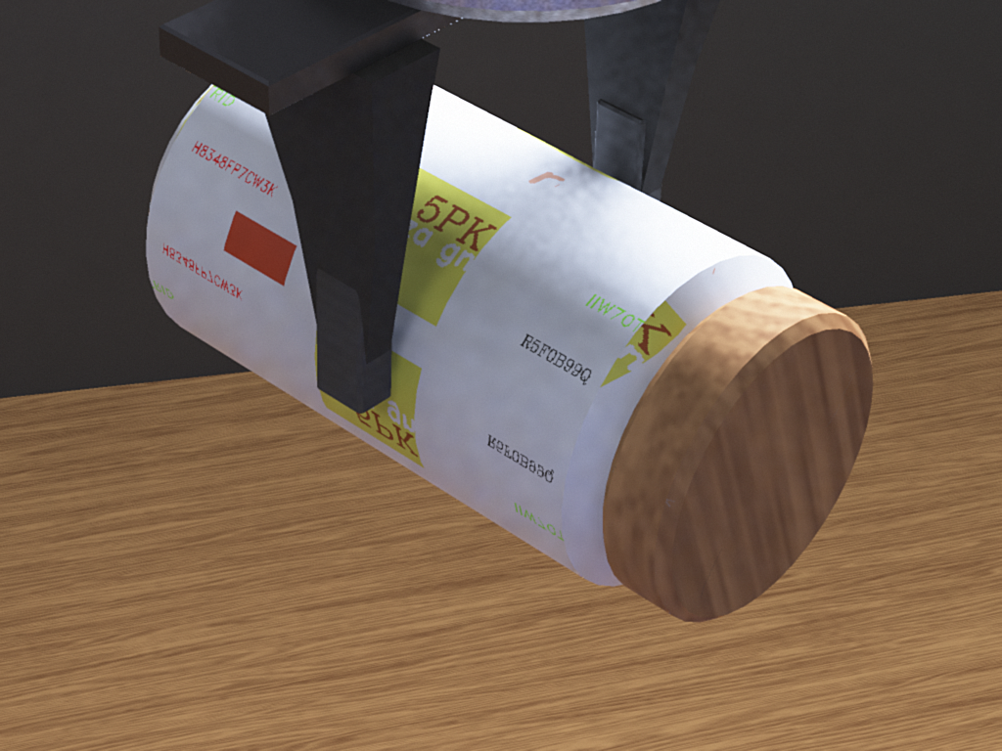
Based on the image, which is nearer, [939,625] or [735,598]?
[735,598]

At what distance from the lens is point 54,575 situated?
260.9cm

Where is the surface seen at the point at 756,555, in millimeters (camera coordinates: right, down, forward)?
(44, 31, 461)

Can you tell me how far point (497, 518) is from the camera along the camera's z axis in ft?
1.525

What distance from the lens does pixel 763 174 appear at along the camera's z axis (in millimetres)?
3030

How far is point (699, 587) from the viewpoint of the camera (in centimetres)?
45.0

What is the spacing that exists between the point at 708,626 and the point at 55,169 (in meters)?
0.884

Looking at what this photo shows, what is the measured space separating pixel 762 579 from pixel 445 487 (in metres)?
0.058

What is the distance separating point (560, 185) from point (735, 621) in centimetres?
206.7

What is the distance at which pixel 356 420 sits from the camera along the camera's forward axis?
478 mm

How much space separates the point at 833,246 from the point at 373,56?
271.2 cm

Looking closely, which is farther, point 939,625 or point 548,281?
point 939,625

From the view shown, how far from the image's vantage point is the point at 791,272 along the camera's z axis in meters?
3.091

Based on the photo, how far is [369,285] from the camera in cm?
44.0

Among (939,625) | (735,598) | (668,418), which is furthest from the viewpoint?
(939,625)

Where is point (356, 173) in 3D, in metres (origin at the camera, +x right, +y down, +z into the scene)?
(-0.023, -0.032, 0.423)

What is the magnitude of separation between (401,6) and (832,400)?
104 millimetres

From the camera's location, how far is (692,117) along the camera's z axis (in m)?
2.982

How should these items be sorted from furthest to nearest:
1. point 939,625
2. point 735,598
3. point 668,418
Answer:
point 939,625
point 735,598
point 668,418

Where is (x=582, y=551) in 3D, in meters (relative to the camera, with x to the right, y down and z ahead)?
(0.014, 0.030, 0.452)

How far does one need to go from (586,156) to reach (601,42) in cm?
250.0

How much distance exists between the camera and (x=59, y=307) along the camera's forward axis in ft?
9.607
